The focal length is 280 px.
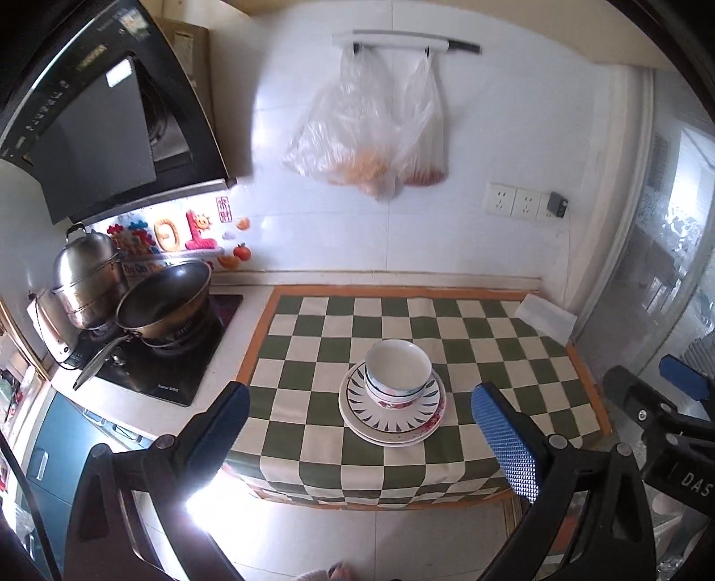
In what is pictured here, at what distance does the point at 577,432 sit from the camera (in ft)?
1.364

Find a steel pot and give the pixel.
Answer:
[87,272]

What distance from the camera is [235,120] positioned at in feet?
1.705

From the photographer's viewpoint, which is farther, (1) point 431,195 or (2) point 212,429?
(1) point 431,195

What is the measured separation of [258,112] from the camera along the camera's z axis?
1.684ft

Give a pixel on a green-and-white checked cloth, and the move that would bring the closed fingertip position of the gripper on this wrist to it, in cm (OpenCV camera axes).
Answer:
(402, 322), offset (10.8, 1.3, 57.8)

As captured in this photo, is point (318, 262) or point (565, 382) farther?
point (318, 262)

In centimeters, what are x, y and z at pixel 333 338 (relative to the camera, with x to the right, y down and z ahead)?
(-6.6, 8.4, 66.5)

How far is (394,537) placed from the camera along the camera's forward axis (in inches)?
31.81

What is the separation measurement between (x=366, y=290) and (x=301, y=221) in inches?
10.88

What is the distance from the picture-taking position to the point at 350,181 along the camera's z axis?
20.79 inches

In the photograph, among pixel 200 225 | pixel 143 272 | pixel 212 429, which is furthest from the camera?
pixel 143 272

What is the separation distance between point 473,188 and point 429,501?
80.1 cm

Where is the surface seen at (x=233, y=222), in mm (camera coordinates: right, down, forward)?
(-371, -236, 712)

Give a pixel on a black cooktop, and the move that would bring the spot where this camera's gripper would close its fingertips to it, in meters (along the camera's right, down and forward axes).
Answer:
(169, 362), offset (-0.495, 0.117, 0.444)

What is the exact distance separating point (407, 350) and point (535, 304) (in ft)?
1.745

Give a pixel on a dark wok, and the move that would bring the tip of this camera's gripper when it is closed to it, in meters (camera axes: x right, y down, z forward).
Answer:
(165,299), offset (-0.568, -0.046, 0.523)

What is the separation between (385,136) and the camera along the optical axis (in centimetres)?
47.3

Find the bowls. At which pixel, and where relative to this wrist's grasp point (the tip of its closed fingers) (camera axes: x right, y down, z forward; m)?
(397,371), offset (0.062, 0.079, 0.319)

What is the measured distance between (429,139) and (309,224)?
1.265 feet

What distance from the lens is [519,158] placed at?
56.0 centimetres

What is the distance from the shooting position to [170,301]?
65.8 centimetres
